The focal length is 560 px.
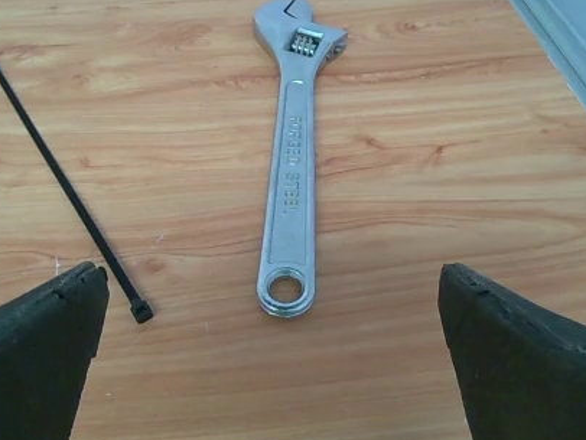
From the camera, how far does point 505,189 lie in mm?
304

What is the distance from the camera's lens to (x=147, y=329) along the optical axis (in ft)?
0.814

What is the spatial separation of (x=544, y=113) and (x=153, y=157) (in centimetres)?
23.6

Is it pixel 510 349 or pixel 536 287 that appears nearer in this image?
pixel 510 349

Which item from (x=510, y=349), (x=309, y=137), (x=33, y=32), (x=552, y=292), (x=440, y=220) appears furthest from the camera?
(x=33, y=32)

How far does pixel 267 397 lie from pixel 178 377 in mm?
38

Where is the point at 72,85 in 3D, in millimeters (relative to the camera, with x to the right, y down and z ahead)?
(-140, -86, 350)

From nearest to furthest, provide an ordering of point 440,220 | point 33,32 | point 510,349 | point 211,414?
point 510,349 → point 211,414 → point 440,220 → point 33,32

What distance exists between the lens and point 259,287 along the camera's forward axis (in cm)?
25.6

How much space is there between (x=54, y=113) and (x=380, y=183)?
200 millimetres

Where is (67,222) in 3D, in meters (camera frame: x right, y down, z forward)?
(-0.115, 0.001, 0.283)

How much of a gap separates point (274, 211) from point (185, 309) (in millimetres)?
66

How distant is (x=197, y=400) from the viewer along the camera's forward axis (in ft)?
0.754

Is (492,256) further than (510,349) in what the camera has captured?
Yes

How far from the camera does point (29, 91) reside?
34.6cm

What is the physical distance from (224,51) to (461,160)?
0.568 ft

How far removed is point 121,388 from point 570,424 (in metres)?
0.188

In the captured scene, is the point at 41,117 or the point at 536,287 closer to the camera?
the point at 536,287

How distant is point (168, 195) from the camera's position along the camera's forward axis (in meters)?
0.296

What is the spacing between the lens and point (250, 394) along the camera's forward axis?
232mm

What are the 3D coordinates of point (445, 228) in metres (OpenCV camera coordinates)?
(0.077, 0.004, 0.287)

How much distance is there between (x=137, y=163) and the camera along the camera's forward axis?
31.0cm

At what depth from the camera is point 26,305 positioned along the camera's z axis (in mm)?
104
